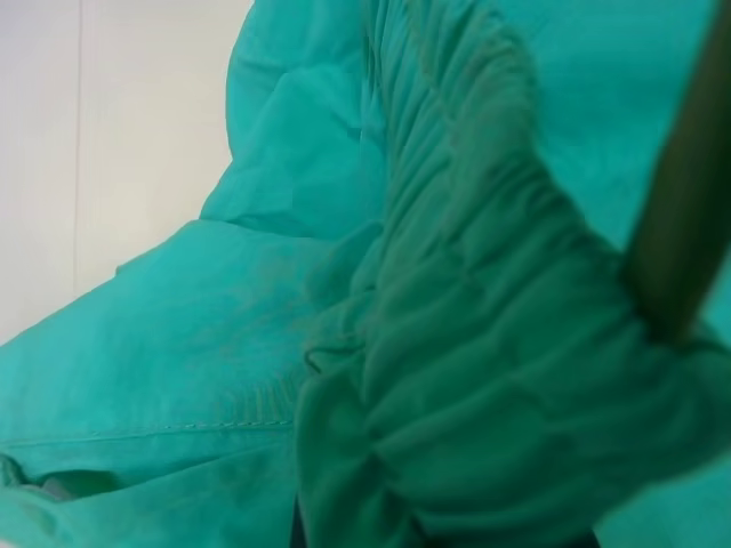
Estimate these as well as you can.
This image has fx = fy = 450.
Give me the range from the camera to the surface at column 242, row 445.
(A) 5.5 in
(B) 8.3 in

A

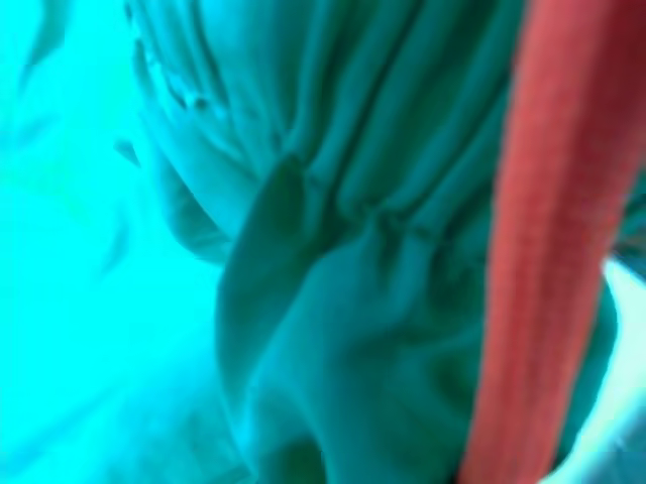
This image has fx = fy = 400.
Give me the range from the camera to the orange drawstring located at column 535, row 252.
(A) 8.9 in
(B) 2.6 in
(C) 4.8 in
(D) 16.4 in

C

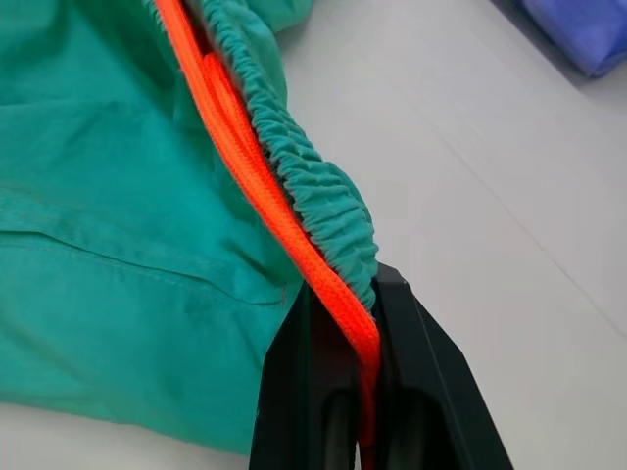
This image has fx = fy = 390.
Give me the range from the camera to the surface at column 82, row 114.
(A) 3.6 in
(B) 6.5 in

B

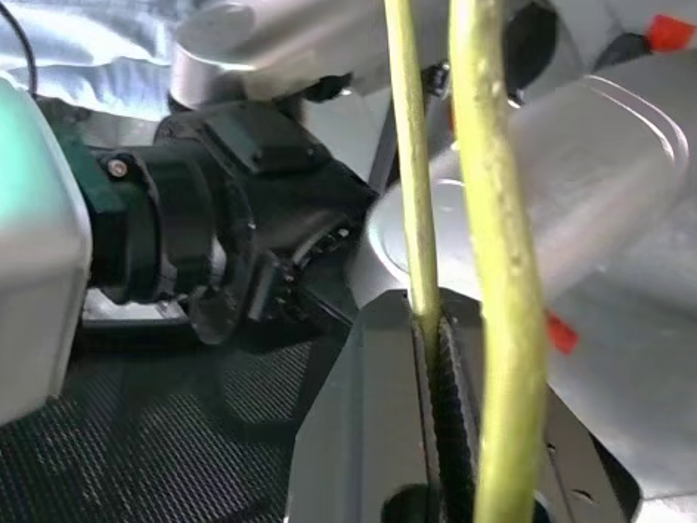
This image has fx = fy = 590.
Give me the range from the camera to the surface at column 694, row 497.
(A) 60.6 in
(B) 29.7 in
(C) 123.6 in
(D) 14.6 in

B

